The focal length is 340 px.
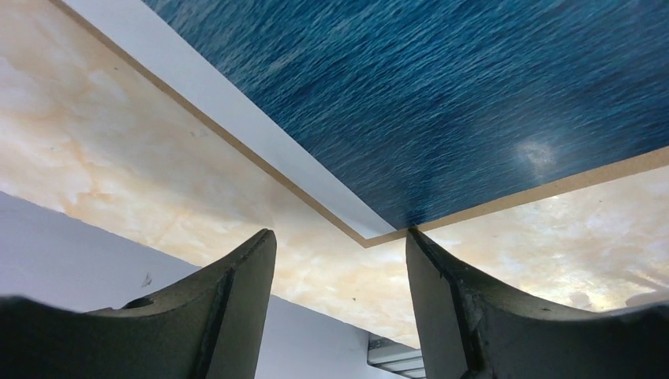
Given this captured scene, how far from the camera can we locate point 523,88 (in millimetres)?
87

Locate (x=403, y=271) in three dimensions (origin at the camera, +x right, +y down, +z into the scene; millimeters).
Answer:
(33, 43, 180)

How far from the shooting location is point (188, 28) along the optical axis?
0.284ft

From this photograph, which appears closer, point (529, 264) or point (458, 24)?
point (458, 24)

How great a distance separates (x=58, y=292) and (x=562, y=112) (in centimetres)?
26.2

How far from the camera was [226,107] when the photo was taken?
0.345 feet

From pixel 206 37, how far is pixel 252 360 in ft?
0.317

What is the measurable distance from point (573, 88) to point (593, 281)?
0.127m

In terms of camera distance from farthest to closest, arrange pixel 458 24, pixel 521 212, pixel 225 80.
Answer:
1. pixel 521 212
2. pixel 225 80
3. pixel 458 24

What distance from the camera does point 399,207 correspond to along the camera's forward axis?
0.134m

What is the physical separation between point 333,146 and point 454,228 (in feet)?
0.220

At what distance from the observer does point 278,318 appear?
0.884ft

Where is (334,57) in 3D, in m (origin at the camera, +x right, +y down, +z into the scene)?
(-0.001, -0.033, 0.086)

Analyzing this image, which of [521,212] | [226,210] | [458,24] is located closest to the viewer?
[458,24]

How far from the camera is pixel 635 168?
10.8 centimetres

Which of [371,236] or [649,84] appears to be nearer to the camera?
[649,84]

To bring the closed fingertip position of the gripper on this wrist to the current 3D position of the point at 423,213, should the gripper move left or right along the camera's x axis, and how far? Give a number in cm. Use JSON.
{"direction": "right", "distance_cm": 3.3}

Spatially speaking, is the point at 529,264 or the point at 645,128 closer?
the point at 645,128

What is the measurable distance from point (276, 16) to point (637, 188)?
0.422 feet

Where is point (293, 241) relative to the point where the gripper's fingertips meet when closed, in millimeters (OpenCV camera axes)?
(-23, 6, 18)

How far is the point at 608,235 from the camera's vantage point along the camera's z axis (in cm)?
13.7

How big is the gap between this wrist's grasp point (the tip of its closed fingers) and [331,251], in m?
0.026

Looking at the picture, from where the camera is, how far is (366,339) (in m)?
0.330

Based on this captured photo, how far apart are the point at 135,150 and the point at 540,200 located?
5.99 inches

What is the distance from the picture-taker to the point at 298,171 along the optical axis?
4.91 inches

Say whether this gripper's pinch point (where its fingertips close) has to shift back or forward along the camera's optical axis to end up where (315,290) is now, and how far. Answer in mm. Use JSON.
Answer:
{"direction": "forward", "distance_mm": 63}

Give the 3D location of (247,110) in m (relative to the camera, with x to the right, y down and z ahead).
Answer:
(-0.028, -0.024, 0.104)
